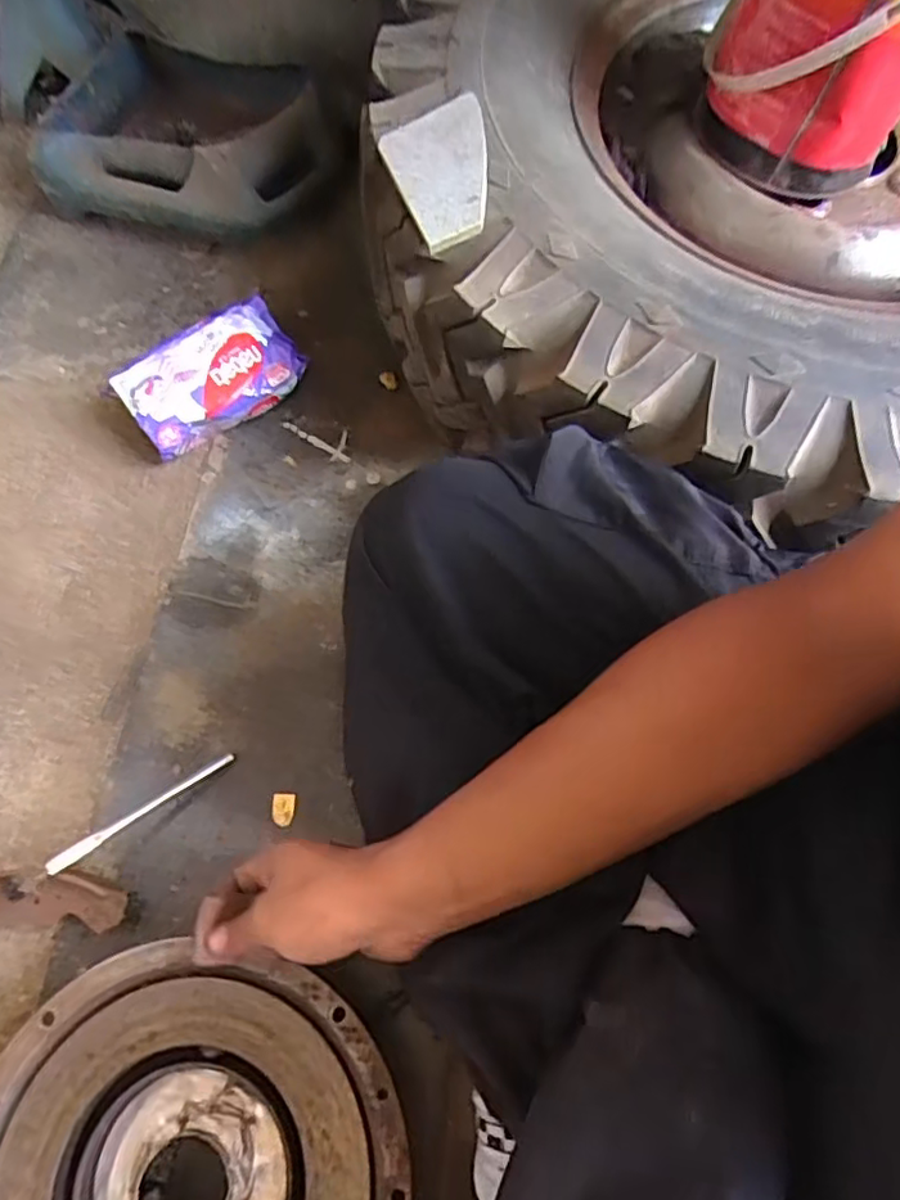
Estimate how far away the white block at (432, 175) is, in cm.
50.9
